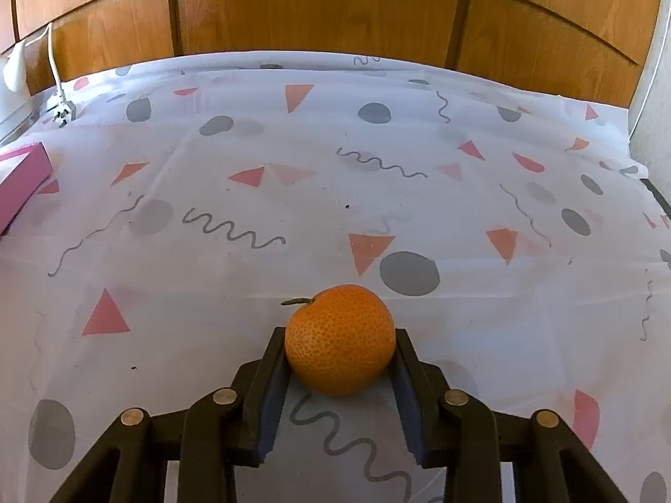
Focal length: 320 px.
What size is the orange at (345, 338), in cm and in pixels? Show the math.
Actual size ≈ 3.7 cm
Opposite edges: (287, 356), (394, 324)
Size in the image = √((394 - 287)² + (356 - 324)²) = 112 px
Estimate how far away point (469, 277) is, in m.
0.151
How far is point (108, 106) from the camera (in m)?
0.283
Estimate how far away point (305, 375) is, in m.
0.097
